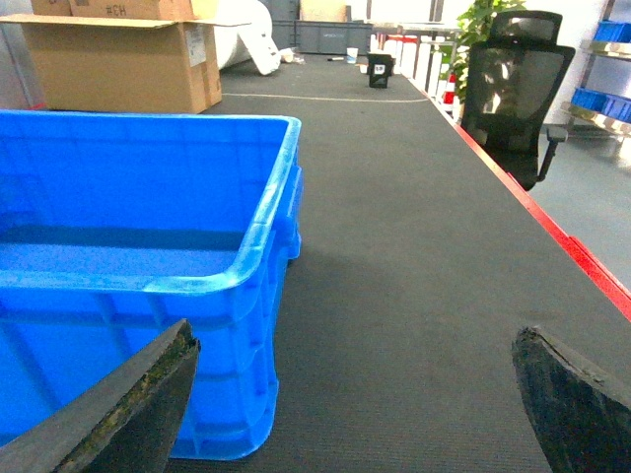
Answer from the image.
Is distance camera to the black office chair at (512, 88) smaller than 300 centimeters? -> Yep
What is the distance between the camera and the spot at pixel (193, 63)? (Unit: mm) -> Roughly 1099 millimeters.
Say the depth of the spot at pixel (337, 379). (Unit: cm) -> Depth: 35.4 centimeters.
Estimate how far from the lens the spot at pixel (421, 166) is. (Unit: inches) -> 33.9 inches or so.
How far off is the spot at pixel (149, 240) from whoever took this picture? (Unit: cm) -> Maybe 52.0 centimeters.
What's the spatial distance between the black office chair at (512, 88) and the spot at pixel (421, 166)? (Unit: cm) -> My estimate is 154.7 centimeters.
